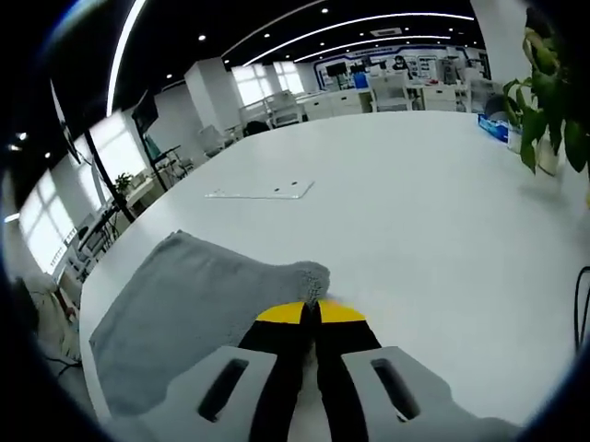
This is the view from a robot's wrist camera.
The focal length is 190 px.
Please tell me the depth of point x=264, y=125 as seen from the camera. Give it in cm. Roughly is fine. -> 240
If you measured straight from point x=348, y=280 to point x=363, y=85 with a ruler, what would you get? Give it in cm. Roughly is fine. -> 334
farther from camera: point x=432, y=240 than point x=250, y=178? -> No
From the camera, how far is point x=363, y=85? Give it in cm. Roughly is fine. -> 255
